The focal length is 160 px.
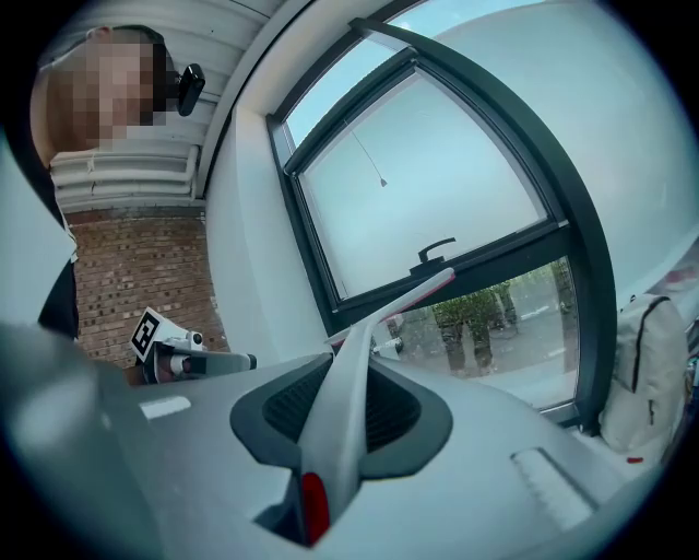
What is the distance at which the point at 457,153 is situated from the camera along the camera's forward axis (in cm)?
41.1

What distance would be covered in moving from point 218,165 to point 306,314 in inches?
53.88

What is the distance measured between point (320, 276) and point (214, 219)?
3.390 ft

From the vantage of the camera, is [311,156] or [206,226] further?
[206,226]

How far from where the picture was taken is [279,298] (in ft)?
1.992

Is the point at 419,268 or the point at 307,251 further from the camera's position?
the point at 307,251

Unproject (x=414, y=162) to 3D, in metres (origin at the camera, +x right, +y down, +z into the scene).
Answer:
(0.236, -0.410, 0.504)

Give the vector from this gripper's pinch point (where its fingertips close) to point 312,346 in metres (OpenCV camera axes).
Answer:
(-0.140, 0.232, 0.532)

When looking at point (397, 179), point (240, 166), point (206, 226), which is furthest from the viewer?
point (206, 226)

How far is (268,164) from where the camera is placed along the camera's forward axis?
2.641 ft

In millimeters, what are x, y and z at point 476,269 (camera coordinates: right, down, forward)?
(353, -19, 390)

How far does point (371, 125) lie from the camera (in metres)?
0.576

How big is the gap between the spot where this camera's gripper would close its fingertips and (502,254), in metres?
0.488

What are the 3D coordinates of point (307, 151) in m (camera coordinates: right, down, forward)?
(-0.205, -0.620, 0.695)

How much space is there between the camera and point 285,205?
0.799 m

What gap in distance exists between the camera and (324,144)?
0.672 meters

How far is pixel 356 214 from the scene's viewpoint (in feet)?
2.239

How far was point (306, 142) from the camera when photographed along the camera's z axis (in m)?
0.673

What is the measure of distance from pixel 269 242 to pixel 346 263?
1.150ft

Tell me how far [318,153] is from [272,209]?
0.374 m

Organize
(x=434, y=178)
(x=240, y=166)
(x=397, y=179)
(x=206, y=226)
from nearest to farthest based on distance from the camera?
(x=434, y=178) → (x=397, y=179) → (x=240, y=166) → (x=206, y=226)

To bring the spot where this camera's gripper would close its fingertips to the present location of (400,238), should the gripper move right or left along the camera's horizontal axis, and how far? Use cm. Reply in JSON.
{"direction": "right", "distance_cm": 19.4}

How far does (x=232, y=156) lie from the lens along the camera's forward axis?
2.314 ft

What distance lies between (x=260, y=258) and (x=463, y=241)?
0.722 m

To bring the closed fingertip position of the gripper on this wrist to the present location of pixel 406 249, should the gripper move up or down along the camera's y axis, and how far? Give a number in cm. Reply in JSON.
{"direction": "up", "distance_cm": 14.7}

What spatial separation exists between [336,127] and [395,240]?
1.897 ft

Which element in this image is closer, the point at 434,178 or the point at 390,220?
the point at 434,178
